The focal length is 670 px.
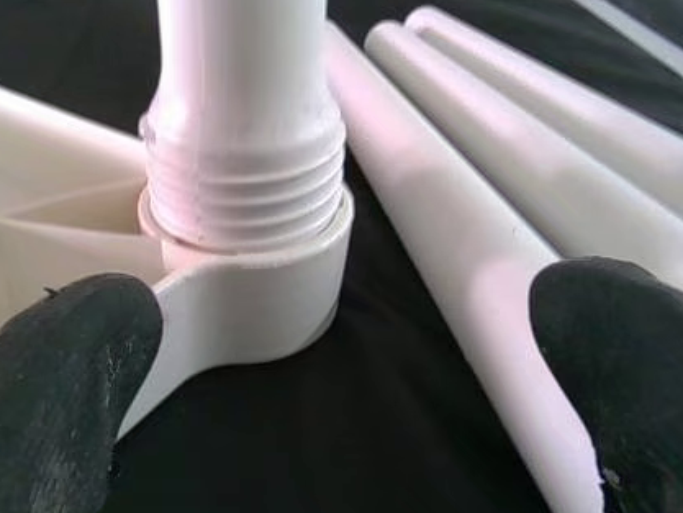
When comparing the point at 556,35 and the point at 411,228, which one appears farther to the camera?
the point at 556,35

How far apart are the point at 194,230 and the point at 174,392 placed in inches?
1.90

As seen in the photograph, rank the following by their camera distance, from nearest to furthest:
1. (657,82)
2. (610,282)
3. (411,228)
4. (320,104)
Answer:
1. (610,282)
2. (320,104)
3. (411,228)
4. (657,82)

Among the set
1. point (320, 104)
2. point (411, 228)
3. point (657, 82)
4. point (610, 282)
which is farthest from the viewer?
point (657, 82)

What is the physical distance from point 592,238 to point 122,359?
6.84 inches

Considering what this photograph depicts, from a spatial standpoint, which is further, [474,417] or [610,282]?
[474,417]

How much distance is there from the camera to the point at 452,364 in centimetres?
20.2

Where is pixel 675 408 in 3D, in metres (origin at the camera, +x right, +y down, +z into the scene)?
(0.035, 0.016, 0.073)

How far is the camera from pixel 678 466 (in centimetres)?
7.2

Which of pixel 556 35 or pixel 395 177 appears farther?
pixel 556 35

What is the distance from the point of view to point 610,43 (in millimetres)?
454

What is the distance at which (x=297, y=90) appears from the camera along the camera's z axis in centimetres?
15.0

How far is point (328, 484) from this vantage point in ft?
0.54

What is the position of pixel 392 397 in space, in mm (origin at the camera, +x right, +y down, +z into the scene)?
(14, 40, 189)

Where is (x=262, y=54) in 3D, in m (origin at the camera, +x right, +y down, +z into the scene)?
(-0.017, -0.044, 0.140)

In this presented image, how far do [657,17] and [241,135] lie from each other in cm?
47.4

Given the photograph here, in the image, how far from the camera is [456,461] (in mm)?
173

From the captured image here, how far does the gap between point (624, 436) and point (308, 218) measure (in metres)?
0.10

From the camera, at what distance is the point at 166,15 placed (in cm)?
14.1

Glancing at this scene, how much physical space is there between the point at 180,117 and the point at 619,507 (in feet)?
0.38

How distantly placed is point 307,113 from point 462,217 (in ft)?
0.25

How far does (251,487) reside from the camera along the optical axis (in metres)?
0.16

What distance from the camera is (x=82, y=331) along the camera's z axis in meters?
0.08
